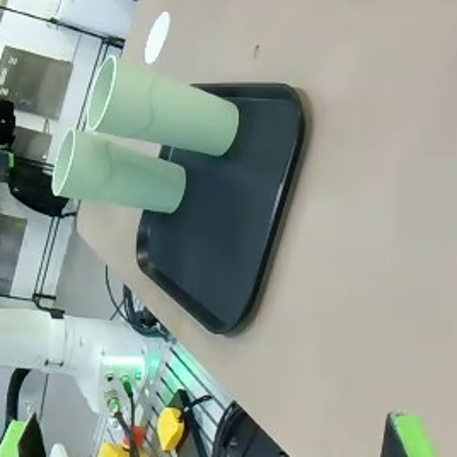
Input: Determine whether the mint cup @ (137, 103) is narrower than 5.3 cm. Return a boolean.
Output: False
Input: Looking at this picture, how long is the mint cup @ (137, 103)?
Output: I'd guess 17.3 cm.
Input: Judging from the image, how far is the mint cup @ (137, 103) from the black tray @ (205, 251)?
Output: approx 18.9 cm
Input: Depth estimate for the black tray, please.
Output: Around 71.3 cm.
